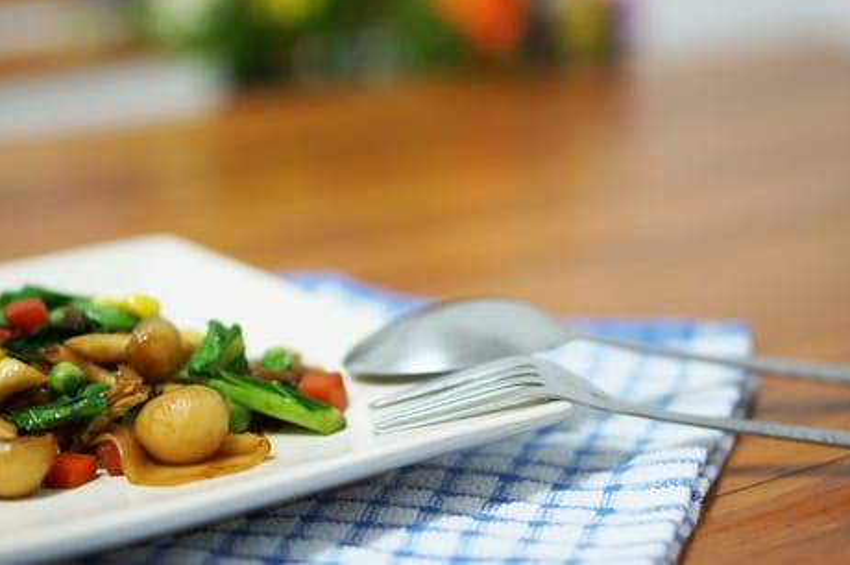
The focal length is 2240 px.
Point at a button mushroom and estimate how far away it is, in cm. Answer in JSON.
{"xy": [183, 425], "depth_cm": 61.5}
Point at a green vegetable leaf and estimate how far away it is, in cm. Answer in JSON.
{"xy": [278, 401], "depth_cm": 65.1}
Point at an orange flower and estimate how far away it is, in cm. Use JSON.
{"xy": [481, 4], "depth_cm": 147.3}
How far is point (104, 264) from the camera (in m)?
0.82
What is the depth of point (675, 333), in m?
0.80
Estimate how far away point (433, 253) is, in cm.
97.8
